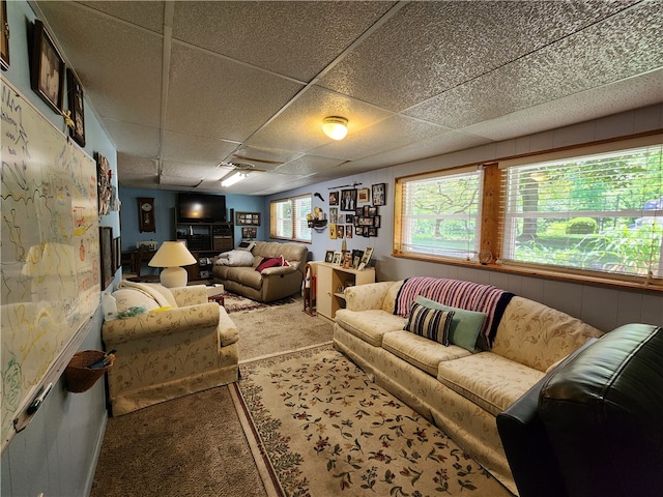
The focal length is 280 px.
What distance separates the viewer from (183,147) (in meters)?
2.85

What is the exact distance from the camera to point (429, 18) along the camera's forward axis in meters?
1.05

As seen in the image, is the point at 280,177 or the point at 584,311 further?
the point at 280,177

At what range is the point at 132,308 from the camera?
2.14m

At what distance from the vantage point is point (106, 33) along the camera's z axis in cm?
115

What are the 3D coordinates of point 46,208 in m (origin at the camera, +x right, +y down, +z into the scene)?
(-0.92, -0.13, 0.91)

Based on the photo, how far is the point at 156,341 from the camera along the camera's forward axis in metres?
2.19

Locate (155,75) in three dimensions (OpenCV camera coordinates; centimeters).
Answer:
(-91, -90, 147)

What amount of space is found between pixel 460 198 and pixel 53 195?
3.06m

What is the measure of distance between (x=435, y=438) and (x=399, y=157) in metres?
2.65

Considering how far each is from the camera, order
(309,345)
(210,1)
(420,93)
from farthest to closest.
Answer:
1. (309,345)
2. (420,93)
3. (210,1)

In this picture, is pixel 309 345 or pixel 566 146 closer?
pixel 566 146

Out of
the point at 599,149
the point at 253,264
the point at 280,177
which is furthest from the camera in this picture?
the point at 253,264

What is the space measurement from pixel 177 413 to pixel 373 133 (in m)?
2.65

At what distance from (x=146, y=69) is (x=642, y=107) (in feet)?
9.61

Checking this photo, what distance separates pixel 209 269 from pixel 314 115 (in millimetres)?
5852

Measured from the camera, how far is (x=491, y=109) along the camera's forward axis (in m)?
1.86

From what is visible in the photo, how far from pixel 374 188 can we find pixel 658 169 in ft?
8.49

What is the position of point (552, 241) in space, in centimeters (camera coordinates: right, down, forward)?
(178, -5, 228)

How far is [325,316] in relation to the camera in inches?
166

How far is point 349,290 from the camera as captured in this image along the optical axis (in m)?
3.21

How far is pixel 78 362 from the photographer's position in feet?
4.40

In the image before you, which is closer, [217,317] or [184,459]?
[184,459]
